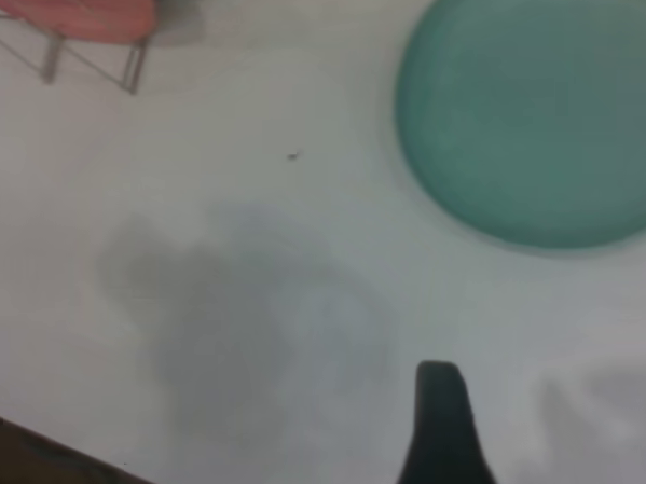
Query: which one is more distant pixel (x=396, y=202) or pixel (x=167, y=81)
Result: Pixel (x=167, y=81).
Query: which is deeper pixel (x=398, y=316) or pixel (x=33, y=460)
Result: Pixel (x=33, y=460).
